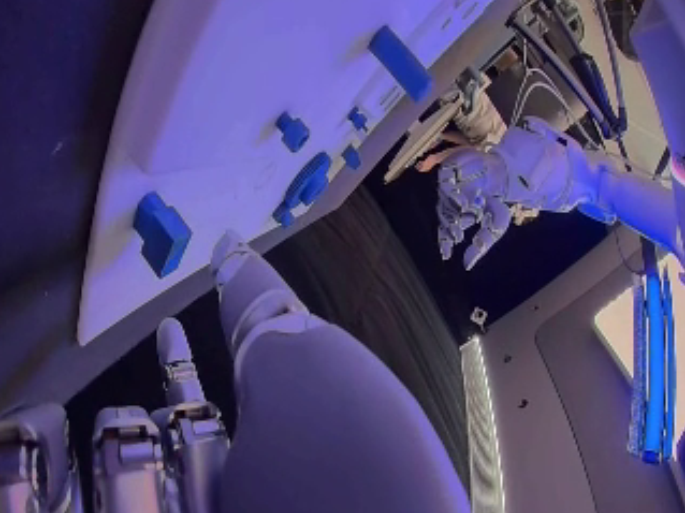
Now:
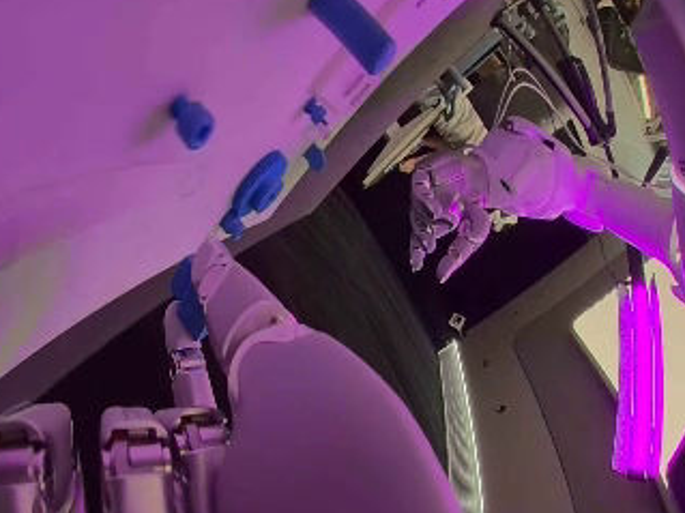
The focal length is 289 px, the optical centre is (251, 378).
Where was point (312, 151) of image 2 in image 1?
[349, 151]
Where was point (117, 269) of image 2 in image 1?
[198, 247]
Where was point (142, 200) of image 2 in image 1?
[230, 188]
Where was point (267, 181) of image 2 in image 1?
[316, 178]
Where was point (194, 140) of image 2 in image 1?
[296, 146]
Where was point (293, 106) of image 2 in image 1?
[341, 114]
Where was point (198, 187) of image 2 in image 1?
[267, 181]
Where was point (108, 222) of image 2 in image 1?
[205, 203]
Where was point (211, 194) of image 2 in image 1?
[273, 187]
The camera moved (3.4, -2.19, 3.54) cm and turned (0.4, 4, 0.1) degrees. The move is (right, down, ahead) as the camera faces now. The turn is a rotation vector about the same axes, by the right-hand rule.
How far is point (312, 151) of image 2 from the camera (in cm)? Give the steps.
Same point in image 1: (349, 151)
Lens distortion: too large to triangulate
Estimated depth ≈ 28.4 cm
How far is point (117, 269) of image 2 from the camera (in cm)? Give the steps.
Same point in image 1: (198, 247)
Lens distortion: too large to triangulate
Estimated depth ≈ 17.8 cm
